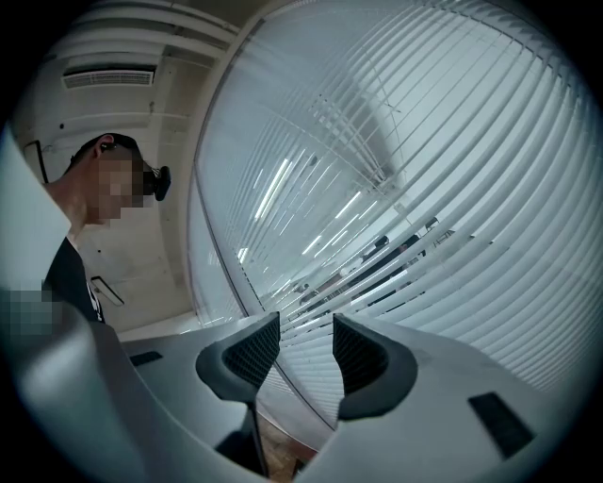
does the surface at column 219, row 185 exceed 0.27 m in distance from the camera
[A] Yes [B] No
A
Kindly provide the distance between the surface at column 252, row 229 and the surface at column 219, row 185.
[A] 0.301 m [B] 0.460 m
A
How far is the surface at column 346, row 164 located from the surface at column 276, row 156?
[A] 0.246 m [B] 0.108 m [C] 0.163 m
C
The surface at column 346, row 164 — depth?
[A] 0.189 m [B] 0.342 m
A
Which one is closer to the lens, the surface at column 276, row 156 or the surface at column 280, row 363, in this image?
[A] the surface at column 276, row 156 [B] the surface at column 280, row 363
A
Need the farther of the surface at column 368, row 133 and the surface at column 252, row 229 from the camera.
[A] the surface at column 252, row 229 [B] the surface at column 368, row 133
A
